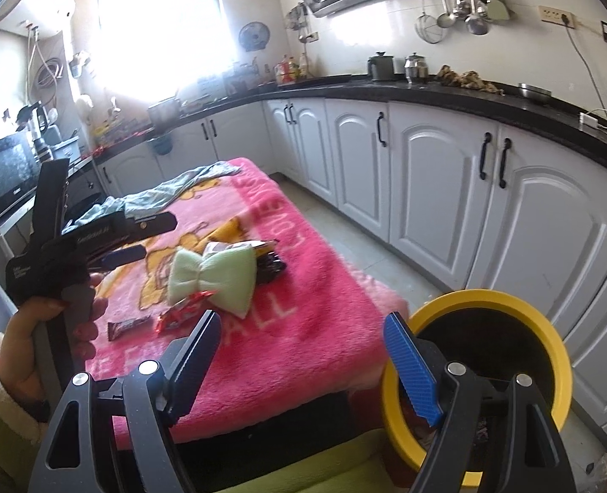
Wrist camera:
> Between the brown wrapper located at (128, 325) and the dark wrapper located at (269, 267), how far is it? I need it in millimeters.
approximately 221 millimeters
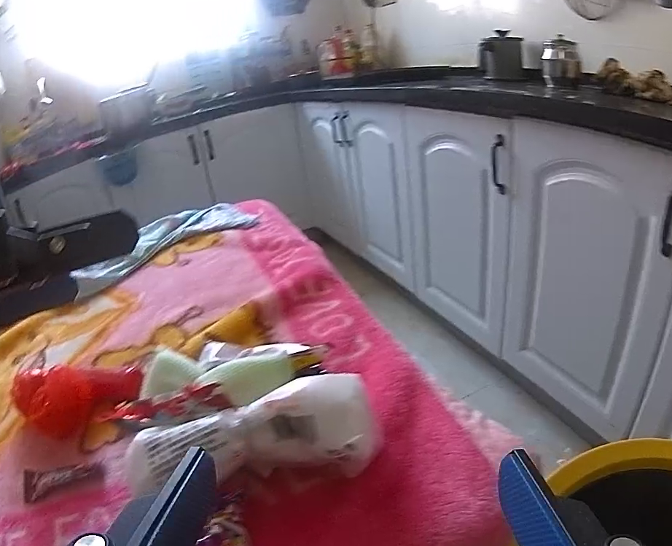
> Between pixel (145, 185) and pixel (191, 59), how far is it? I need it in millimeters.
approximately 824 millimeters
